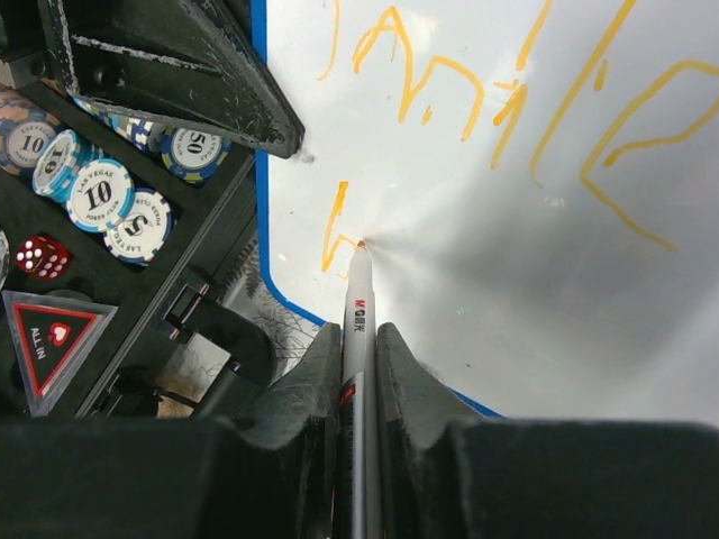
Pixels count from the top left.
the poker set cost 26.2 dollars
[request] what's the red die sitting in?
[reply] the black case
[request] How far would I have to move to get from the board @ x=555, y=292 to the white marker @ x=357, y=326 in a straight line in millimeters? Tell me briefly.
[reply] 69 mm or so.
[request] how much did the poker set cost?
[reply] 26.2 dollars
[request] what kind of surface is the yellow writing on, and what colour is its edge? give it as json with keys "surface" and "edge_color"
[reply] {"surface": "whiteboard", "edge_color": "blue"}
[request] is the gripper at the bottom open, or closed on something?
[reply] closed on something
